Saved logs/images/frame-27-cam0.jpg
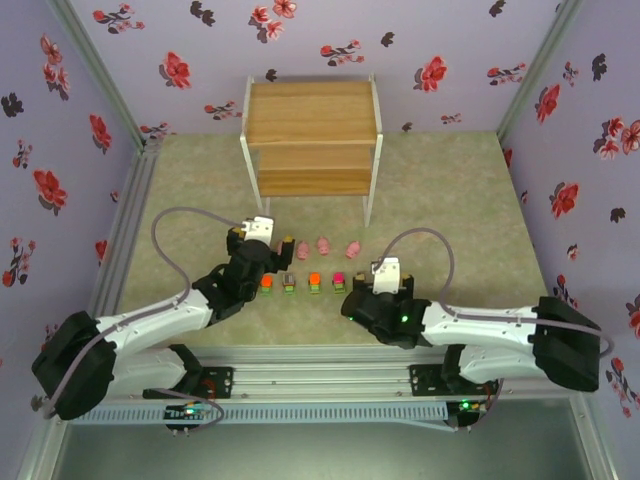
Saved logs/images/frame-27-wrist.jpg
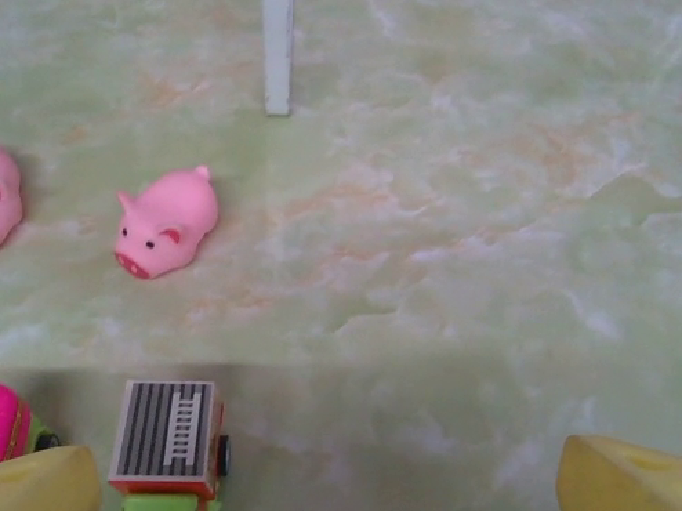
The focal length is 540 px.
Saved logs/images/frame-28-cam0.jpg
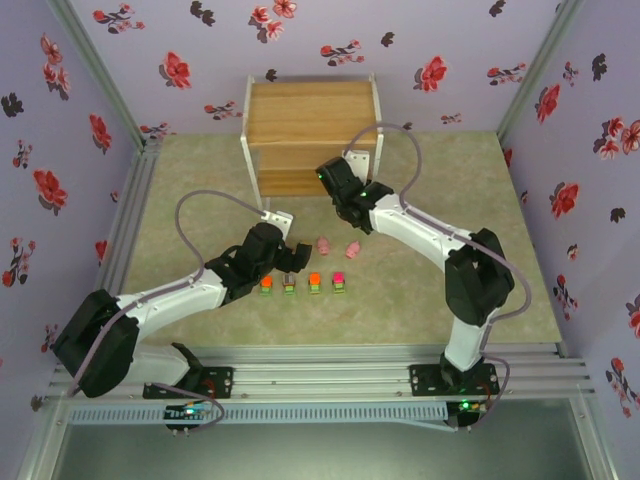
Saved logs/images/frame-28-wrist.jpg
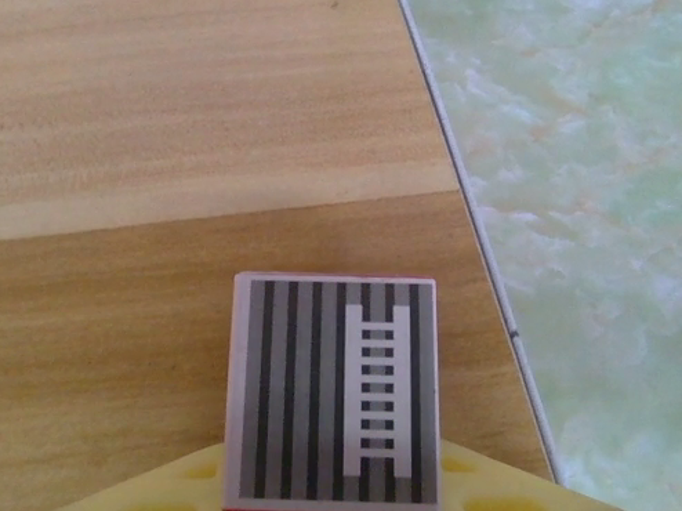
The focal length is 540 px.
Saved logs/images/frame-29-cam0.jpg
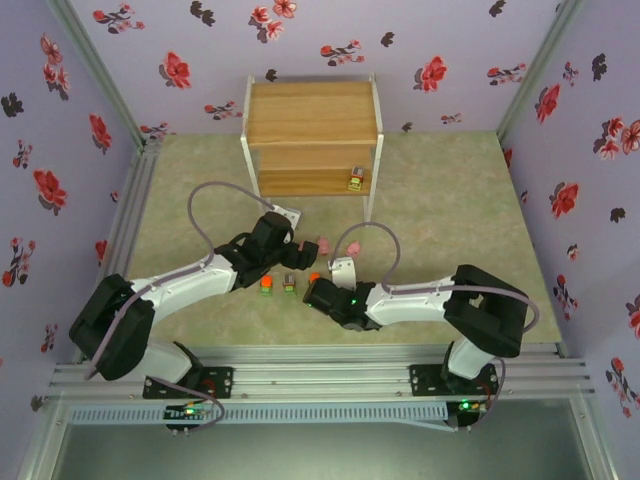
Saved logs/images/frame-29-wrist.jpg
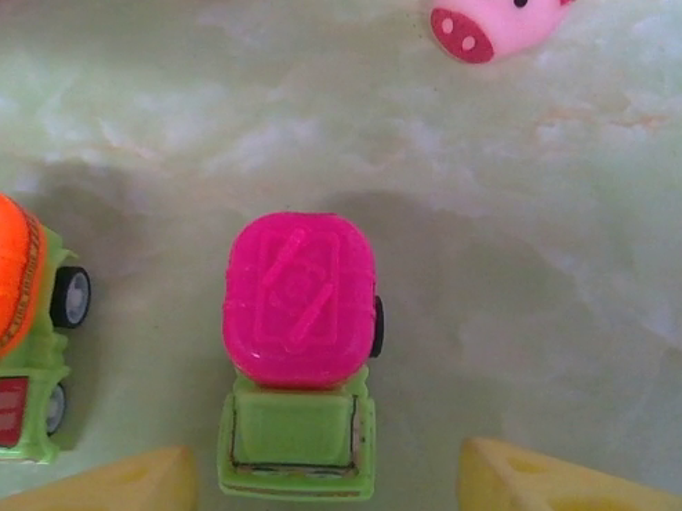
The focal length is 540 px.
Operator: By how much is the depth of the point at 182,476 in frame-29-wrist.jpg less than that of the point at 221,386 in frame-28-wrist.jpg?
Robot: 2.2 cm
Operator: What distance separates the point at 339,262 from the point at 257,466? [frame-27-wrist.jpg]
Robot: 8.8 cm
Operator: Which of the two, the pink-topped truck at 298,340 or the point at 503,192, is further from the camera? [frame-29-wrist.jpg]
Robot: the point at 503,192
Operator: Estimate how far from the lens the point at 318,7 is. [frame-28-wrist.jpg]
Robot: 16.1 cm
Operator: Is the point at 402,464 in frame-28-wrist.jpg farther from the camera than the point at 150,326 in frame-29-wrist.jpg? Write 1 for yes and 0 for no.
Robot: 0
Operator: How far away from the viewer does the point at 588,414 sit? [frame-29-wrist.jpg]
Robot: 11.9 cm
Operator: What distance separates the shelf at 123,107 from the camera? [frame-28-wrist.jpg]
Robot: 13.8 cm
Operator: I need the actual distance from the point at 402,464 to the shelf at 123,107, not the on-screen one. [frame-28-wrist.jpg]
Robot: 11.7 cm
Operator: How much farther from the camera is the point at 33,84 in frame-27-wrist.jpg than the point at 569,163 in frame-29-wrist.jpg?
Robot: 13.9 cm
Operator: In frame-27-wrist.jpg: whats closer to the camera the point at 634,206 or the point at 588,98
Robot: the point at 634,206
